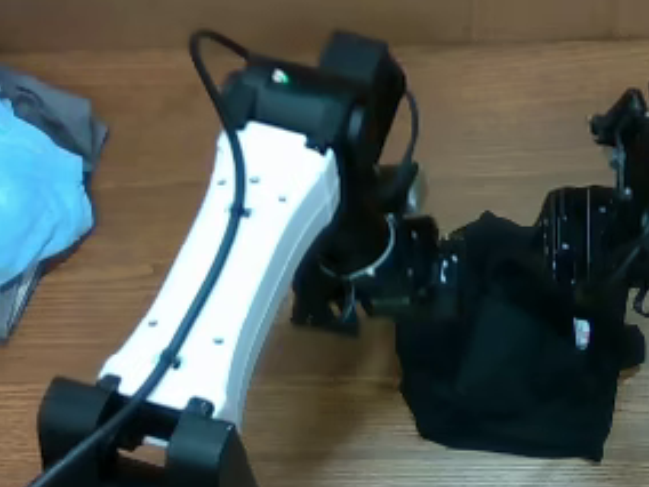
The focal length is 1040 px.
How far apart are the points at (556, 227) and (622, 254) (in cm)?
5.1
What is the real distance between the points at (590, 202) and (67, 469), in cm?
40.2
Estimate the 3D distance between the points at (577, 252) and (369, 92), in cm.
20.7
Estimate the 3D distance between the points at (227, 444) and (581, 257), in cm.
34.4
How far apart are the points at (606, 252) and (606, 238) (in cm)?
1.0
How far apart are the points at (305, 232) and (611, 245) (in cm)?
25.3
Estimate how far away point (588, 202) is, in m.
0.733
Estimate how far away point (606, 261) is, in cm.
74.0
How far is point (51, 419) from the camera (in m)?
0.488
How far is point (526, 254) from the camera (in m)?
0.812
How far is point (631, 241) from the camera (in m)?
0.731
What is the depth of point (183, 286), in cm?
52.8
